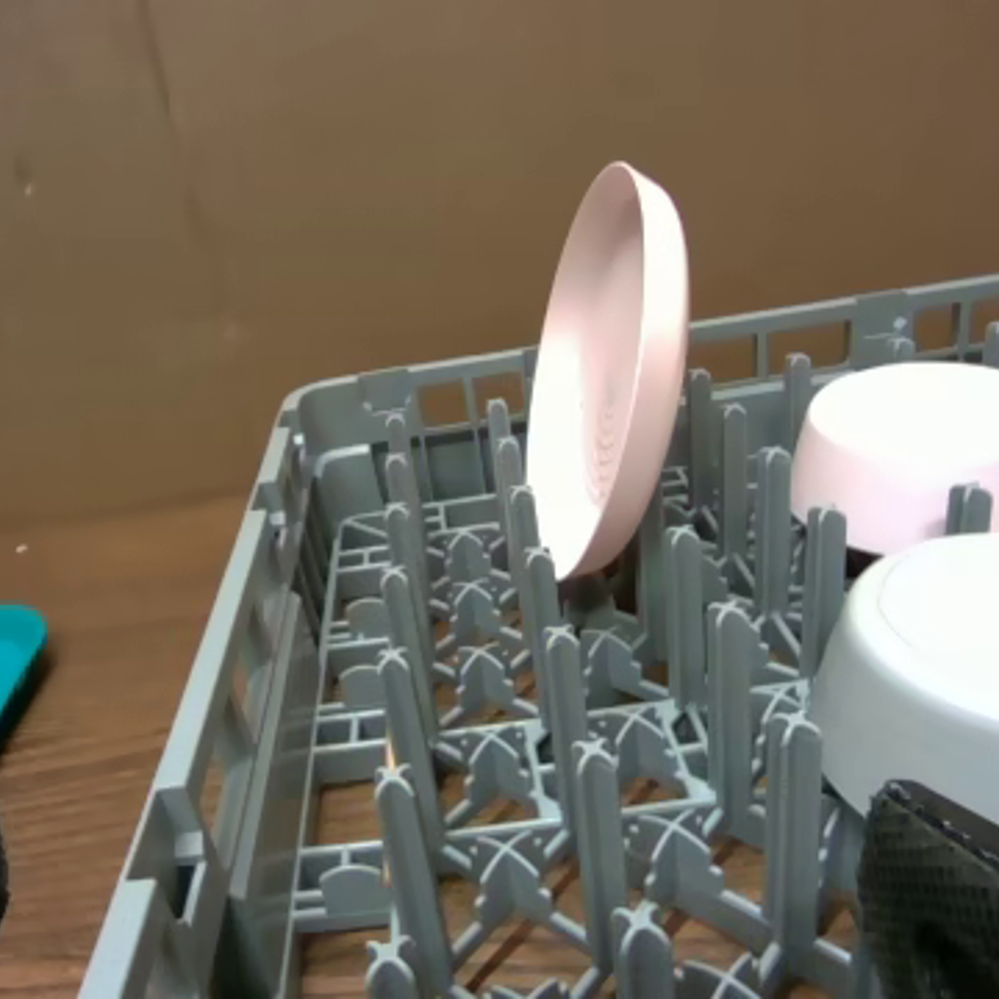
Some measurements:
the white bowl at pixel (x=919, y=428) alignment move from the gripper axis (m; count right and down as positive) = [+0.199, +0.056]
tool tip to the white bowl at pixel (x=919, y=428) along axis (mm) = 274
